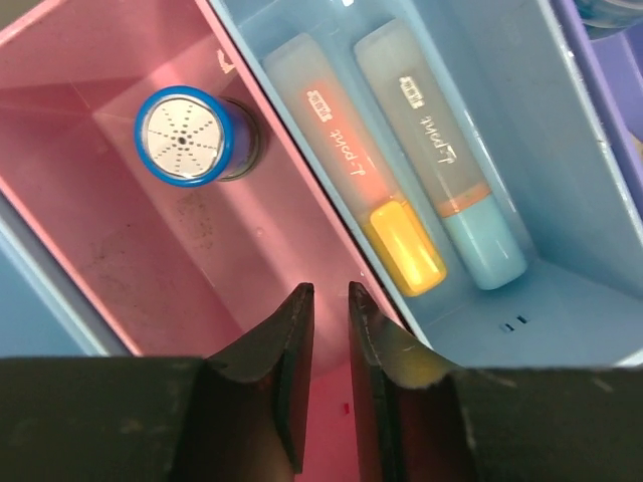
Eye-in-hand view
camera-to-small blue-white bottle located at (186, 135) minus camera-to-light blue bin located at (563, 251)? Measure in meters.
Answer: -0.056 m.
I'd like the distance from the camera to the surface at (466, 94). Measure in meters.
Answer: 0.160 m.
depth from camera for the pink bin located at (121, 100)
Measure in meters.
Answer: 0.158 m.
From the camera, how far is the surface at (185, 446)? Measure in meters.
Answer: 0.032 m.
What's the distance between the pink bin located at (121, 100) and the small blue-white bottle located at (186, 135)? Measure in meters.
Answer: 0.075 m.
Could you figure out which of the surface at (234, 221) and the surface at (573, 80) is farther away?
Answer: The surface at (234, 221).
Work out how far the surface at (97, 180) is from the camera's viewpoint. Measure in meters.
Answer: 0.138 m.
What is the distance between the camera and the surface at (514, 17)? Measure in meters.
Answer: 0.110 m.
